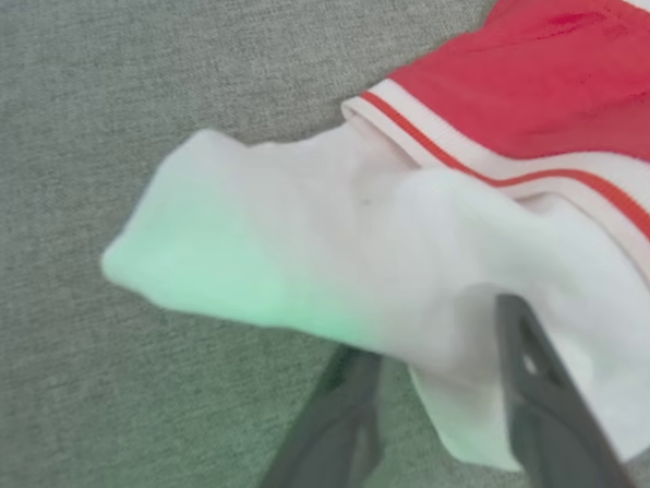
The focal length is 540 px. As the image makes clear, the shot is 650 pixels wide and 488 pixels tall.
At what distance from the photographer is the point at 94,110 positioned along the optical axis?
0.180 m

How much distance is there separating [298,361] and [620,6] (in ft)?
0.464

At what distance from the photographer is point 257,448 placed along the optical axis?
15.3 centimetres

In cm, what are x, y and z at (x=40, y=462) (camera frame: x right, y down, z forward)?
(-7.2, 5.6, 15.8)

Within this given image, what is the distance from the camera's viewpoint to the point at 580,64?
0.144 m

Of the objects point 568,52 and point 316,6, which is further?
point 316,6

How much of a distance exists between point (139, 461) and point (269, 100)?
108 mm

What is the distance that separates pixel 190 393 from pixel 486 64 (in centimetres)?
12.3

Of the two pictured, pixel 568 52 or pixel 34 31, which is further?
pixel 34 31

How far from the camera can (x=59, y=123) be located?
0.591 feet

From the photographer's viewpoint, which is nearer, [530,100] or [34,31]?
[530,100]

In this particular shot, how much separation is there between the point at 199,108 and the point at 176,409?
8.9 cm

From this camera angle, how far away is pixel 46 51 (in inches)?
7.38

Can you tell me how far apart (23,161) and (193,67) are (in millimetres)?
56

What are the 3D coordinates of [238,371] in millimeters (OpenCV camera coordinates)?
(-23, 35, 158)

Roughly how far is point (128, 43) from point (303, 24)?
2.18 inches

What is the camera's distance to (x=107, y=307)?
0.165 meters

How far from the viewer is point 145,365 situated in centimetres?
16.1

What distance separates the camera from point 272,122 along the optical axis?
175 millimetres

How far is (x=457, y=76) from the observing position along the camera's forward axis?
148 millimetres

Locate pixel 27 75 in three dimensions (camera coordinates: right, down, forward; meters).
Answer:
(-0.090, -0.052, 0.186)
